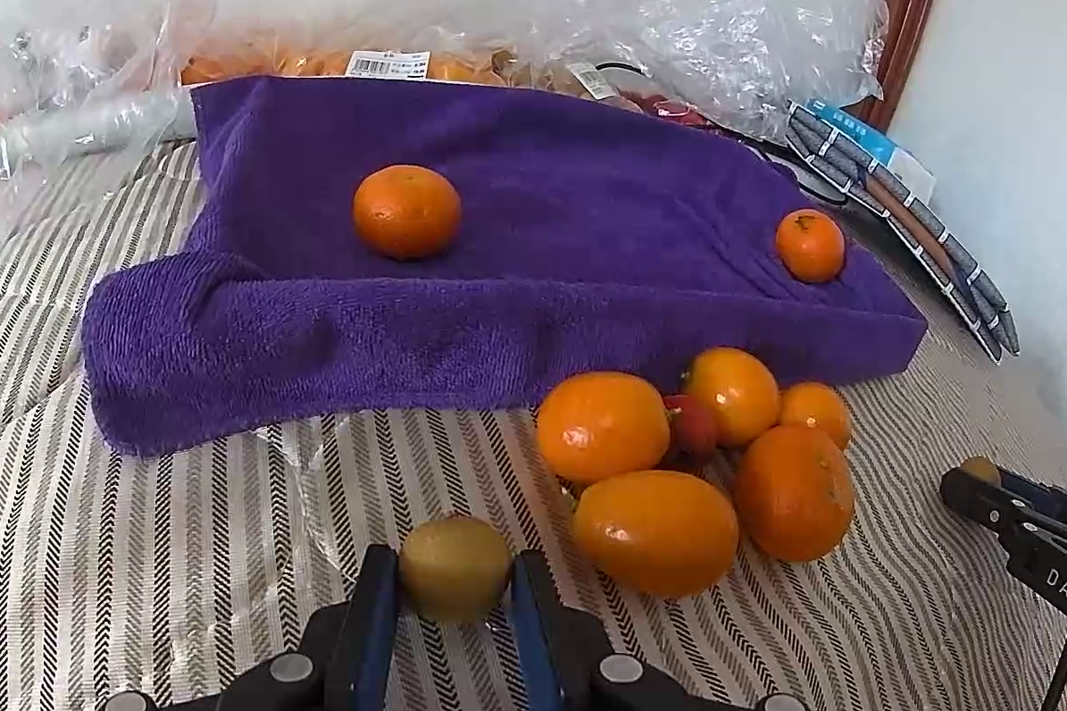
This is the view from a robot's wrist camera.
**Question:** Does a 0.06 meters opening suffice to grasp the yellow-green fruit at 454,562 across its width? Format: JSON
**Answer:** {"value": true}

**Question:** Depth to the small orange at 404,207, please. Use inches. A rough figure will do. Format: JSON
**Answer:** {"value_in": 7}

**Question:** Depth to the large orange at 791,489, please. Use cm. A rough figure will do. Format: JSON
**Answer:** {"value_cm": 13}

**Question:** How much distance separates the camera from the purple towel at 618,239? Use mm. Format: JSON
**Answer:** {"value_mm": 242}

